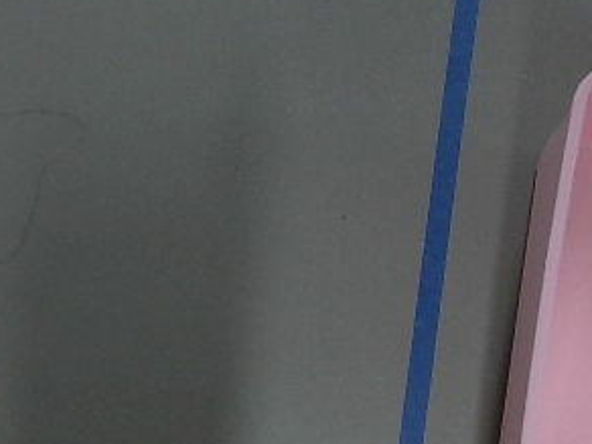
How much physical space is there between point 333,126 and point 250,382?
113 mm

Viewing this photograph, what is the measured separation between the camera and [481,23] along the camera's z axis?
0.396 meters

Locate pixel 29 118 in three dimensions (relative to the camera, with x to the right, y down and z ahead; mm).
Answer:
(-112, -44, 407)

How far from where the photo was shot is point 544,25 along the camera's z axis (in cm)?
39.4

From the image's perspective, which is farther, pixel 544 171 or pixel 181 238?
pixel 181 238

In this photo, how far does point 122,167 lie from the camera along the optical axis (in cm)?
40.3

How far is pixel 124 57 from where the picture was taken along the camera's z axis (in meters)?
0.405

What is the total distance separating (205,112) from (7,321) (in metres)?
0.121

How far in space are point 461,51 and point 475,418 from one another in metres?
0.155

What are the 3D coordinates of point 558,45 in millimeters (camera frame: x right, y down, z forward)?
(111, -75, 393)

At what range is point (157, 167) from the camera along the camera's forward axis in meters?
0.402

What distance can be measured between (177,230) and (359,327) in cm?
8.7

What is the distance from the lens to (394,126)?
396mm

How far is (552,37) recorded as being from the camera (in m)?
0.393

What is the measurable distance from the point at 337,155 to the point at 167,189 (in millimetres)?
73

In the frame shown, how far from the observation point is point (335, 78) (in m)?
0.399

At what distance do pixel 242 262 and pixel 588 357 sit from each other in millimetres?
151

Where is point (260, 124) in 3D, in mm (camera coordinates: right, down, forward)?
(-15, -41, 400)

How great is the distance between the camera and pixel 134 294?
400mm

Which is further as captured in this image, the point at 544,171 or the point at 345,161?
the point at 345,161
